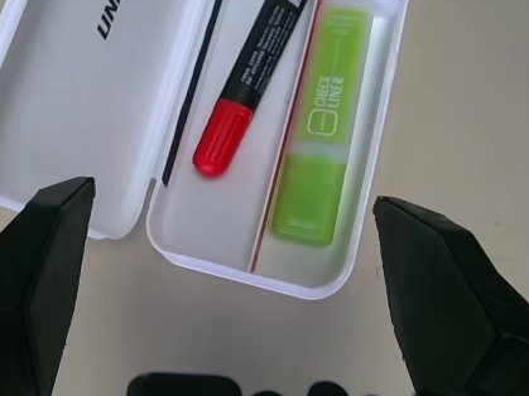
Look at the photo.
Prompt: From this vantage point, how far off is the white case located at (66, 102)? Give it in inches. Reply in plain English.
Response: The white case located at (66, 102) has a depth from the camera of 7.1 inches.

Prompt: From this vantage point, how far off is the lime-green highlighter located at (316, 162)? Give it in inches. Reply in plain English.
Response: The lime-green highlighter located at (316, 162) has a depth from the camera of 8.1 inches.

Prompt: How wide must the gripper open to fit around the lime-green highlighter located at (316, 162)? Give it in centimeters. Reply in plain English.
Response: In reality, the lime-green highlighter located at (316, 162) is 2.5 centimeters wide.

